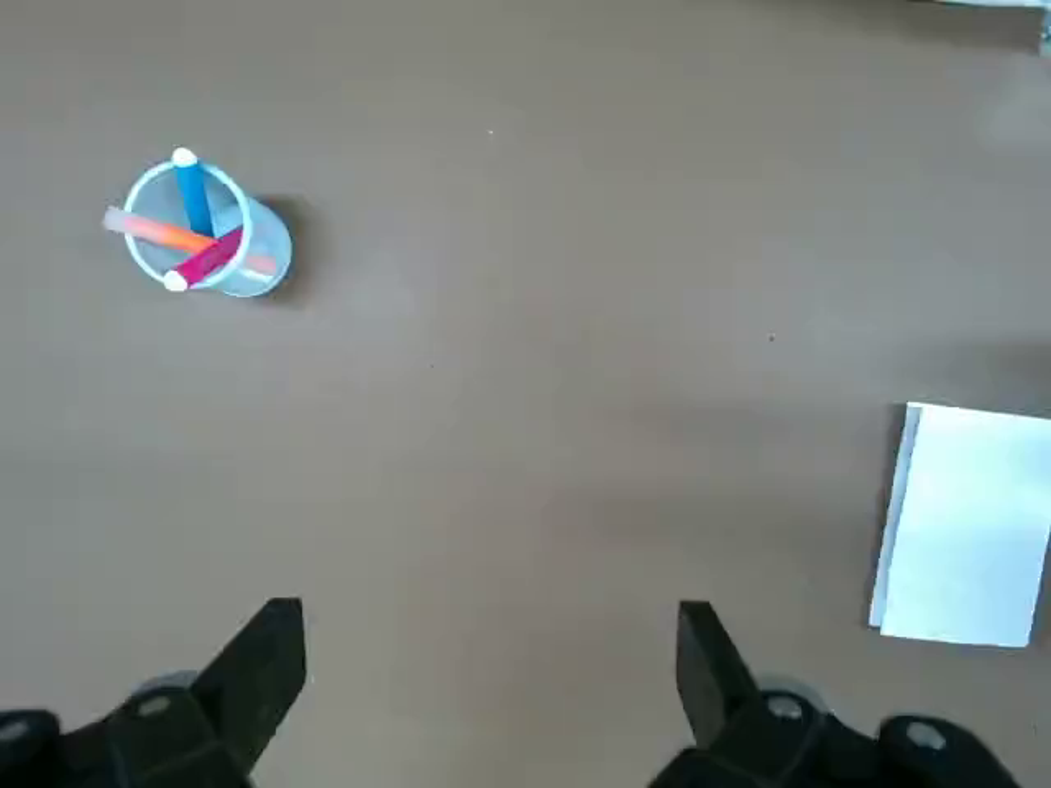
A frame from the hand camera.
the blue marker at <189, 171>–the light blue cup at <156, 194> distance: 4.8 cm
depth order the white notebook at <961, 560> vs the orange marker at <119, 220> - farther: the white notebook
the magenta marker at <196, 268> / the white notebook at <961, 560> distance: 68.8 cm
